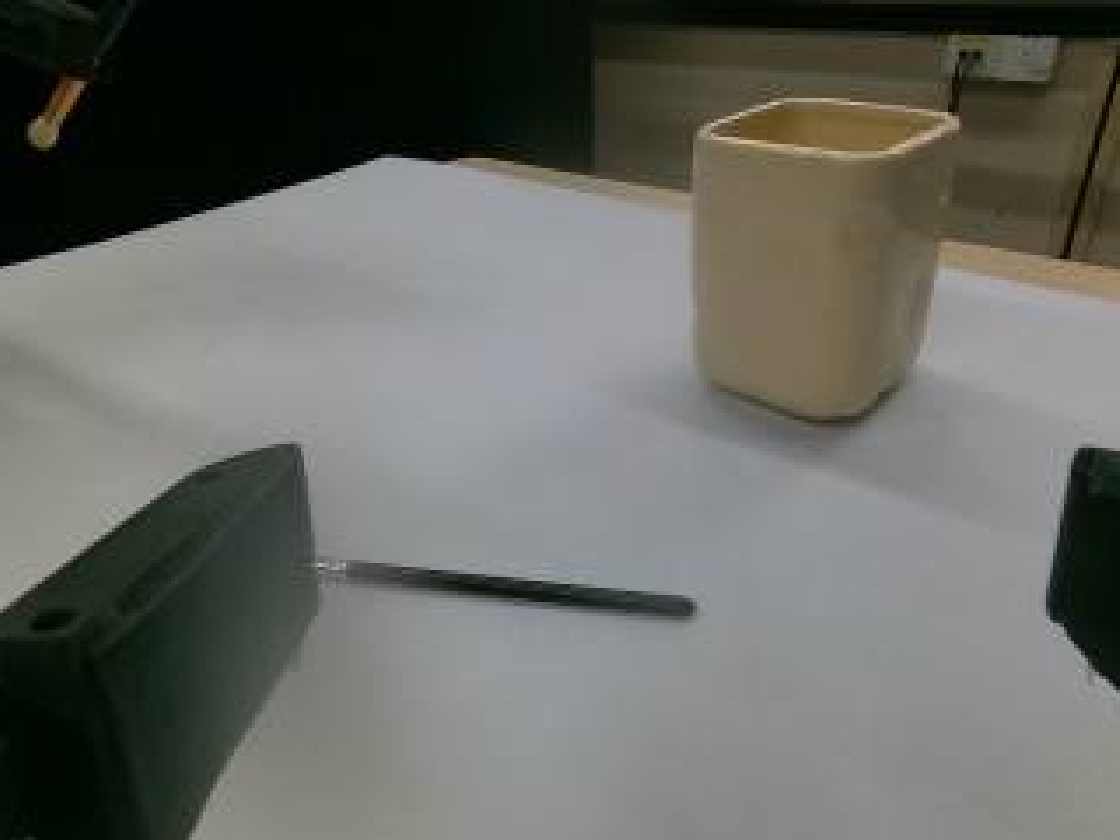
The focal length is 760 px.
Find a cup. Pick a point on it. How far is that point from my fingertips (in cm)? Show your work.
Where the fingertips would meet: at (671, 475), depth ≈ 11.2 cm
Cup: at (820, 169), depth ≈ 25.4 cm
Ahead = object depth - fingertip depth = 25.4 - 11.2 = 14.2 cm
Right of the fingertips ≈ 6.2 cm
Down from the fingertips ≈ -9.2 cm
Distance = √(ahead² + right² + down²) = √(14.2² + 6.2² + (-9.2)²) = 18.0 cm
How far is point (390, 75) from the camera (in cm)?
107.8
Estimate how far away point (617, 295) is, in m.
0.430
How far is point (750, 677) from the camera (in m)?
0.210
